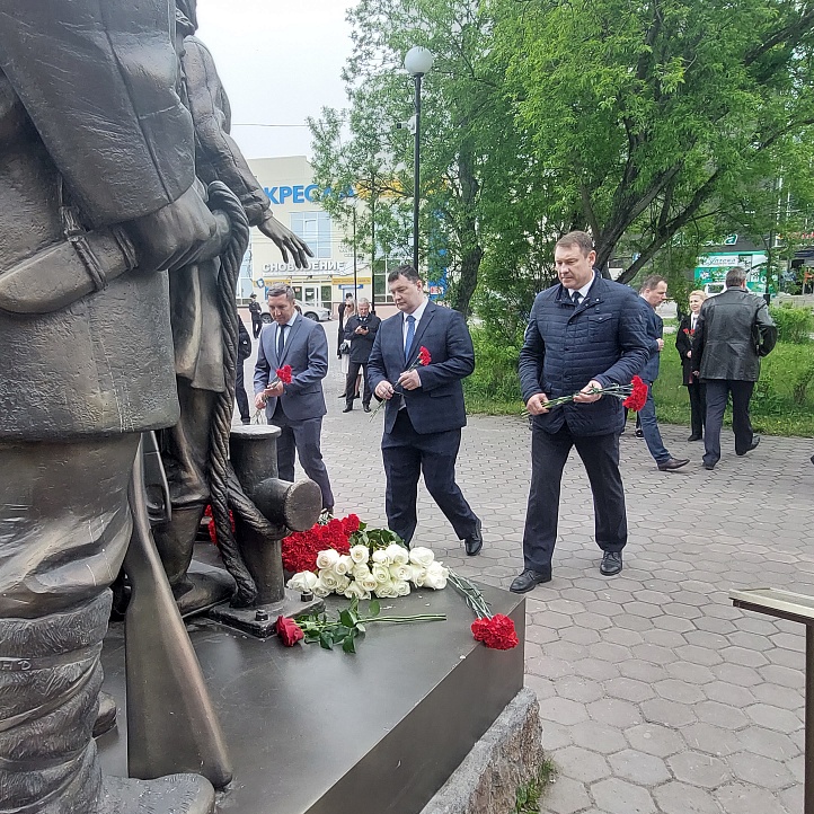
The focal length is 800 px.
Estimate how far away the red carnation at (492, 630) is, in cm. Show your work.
Endpoints: (471, 632), (516, 632)
Actual span ≈ 14.0 cm
Apparent span = 516 - 471 = 45 px
Distance = focal length * actual span / apparent span = 800 * 14.0 / 45 = 248.9 cm
